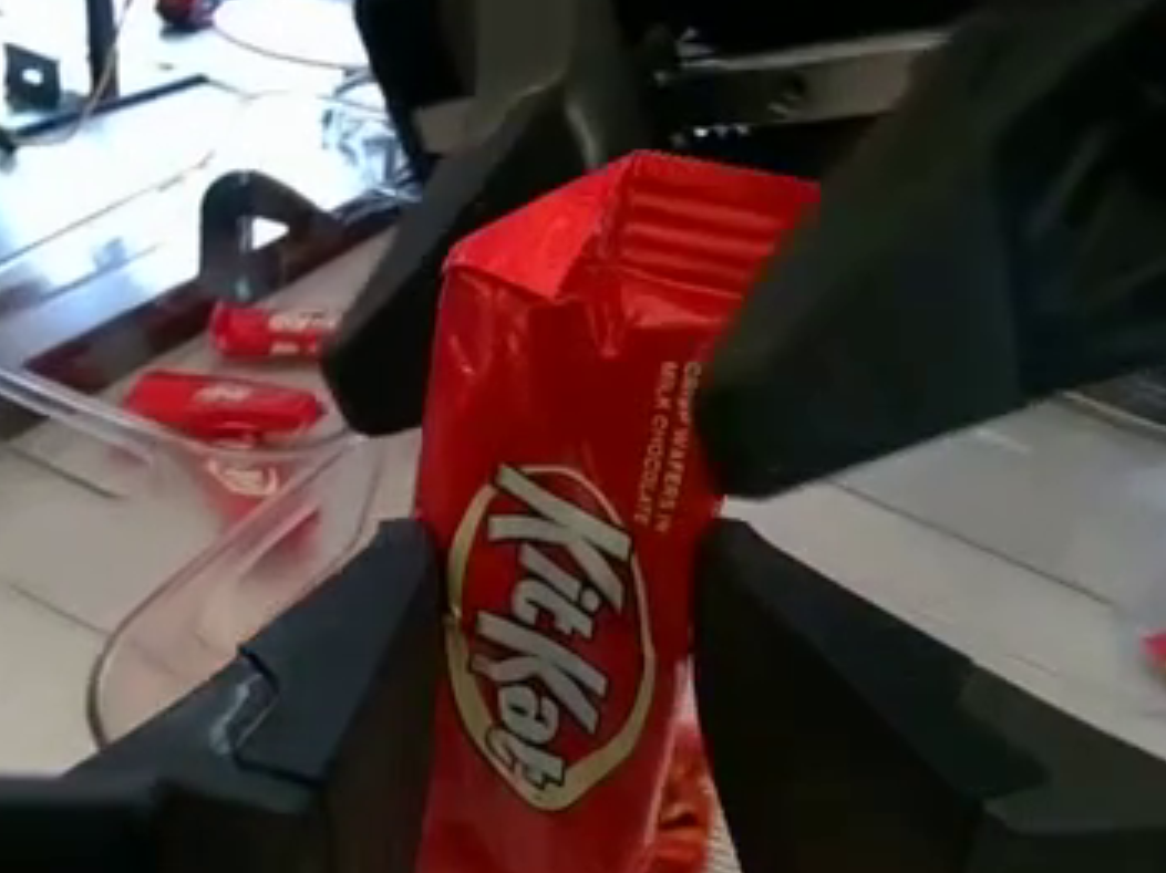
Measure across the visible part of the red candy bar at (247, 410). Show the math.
True span ≈ 8.0 cm
Opposite edges: (124, 400), (323, 417)
Apparent span = √((323 - 124)² + (417 - 400)²) = 200 px
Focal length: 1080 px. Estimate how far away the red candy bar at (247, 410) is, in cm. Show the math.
Depth = focal length × true span / apparent span = 1080 × 8.0 / 200 = 43.2 cm
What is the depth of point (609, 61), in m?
0.156
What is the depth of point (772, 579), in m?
0.088
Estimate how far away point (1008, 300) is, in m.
0.099
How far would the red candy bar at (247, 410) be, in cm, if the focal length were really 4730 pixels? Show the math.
Depth = focal length × true span / apparent span = 4730 × 8.0 / 200 = 189.2 cm
